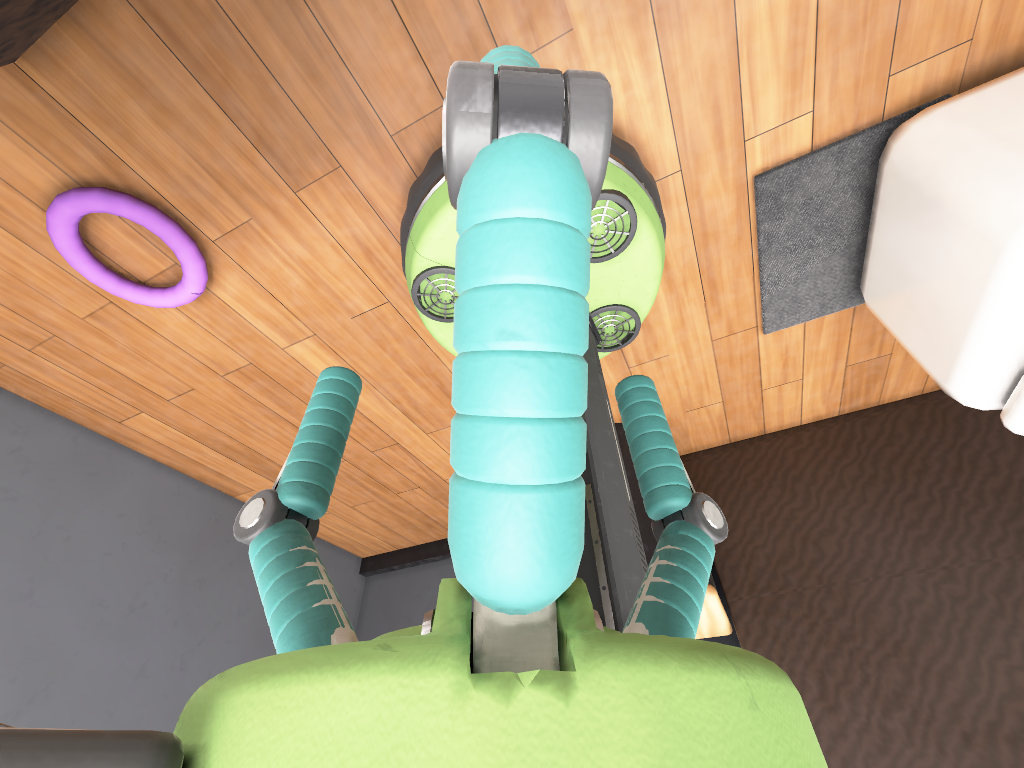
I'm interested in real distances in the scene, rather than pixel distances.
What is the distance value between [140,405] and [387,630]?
1.579 meters

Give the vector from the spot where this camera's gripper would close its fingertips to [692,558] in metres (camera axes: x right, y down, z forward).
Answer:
(0.049, 0.063, -0.024)

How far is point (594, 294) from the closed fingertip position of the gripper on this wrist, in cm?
80.3

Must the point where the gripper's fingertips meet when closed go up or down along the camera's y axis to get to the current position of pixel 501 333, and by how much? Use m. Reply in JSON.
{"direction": "down", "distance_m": 0.016}

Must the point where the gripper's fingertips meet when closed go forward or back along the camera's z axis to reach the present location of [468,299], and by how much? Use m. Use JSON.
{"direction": "back", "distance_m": 0.089}

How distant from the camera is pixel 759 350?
137.5cm

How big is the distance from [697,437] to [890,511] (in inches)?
24.19

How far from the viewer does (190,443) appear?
165.1 cm

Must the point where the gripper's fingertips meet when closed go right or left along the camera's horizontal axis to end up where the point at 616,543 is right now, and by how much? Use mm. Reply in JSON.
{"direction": "right", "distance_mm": 147}

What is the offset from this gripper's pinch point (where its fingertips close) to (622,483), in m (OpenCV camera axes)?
(0.173, 0.172, 0.534)

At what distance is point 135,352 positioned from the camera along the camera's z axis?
1.296 metres

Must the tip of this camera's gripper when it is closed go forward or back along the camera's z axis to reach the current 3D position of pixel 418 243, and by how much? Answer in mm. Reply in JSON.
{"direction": "forward", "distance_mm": 687}

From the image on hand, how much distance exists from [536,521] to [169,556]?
2.192 metres

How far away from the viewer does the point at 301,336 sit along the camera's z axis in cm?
127.1

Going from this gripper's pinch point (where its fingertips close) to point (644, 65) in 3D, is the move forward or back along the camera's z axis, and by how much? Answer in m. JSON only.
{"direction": "forward", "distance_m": 0.676}

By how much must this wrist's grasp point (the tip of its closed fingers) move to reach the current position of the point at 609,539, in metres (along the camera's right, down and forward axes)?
(0.139, 0.234, 0.469)

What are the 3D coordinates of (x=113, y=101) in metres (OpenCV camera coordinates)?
(-0.750, -0.532, 0.821)

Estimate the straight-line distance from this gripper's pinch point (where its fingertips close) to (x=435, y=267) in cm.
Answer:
74.6

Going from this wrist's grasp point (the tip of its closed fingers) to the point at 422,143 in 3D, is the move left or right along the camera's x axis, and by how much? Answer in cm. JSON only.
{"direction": "left", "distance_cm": 17.8}

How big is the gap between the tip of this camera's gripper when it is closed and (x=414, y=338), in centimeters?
120.1
